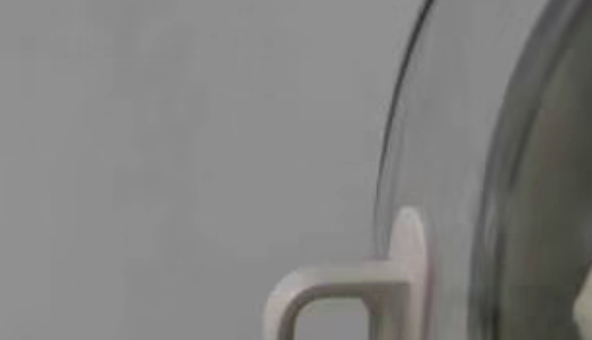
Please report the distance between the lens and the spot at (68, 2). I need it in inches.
20 inches.
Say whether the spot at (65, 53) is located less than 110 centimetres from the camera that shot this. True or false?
True.
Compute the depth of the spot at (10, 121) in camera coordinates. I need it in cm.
51 centimetres.
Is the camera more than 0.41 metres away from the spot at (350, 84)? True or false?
True.
